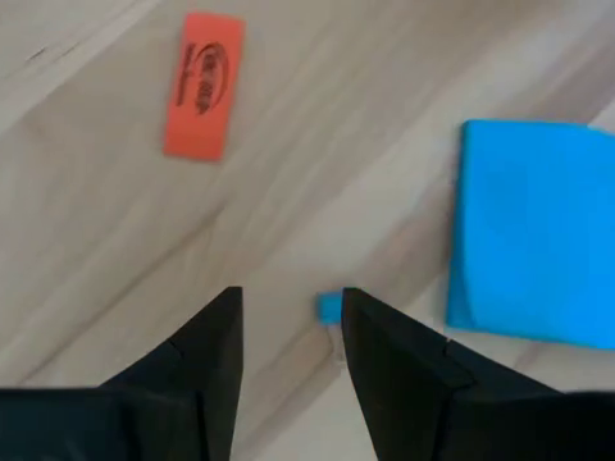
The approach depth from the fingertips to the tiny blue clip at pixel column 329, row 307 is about 28 millimetres.
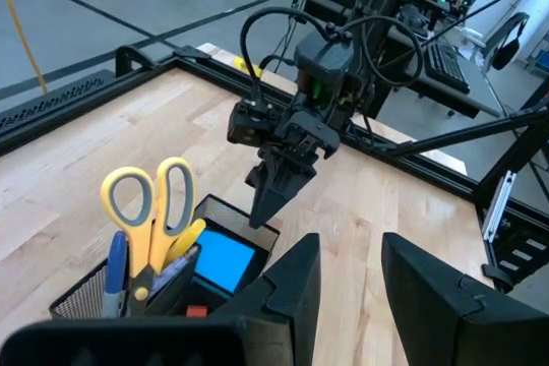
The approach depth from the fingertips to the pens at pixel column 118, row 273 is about 118 millimetres.
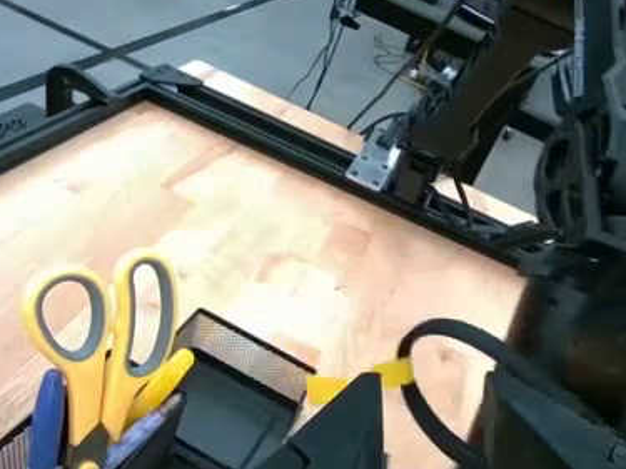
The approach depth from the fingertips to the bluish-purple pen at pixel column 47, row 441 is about 118 millimetres.
